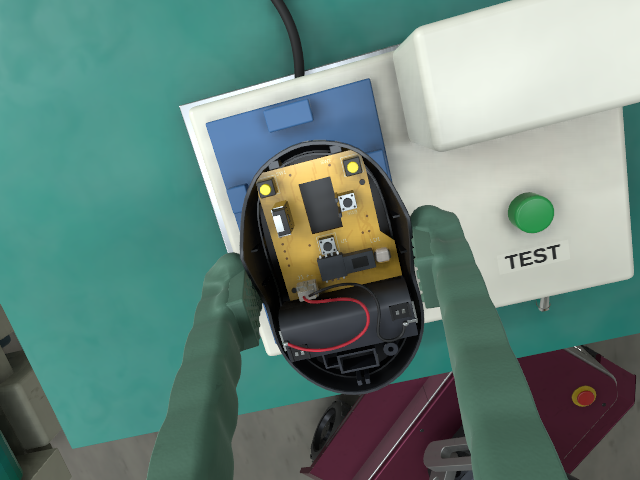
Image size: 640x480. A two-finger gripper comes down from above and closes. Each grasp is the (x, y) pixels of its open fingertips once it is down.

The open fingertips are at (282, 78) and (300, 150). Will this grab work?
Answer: Yes

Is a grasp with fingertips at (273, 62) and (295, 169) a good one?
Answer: Yes

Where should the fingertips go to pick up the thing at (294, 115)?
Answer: [[281, 82], [298, 147]]

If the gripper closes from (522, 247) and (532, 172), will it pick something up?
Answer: Yes

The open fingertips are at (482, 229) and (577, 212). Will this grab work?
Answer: Yes

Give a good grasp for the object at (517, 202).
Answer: [[506, 245], [551, 176]]

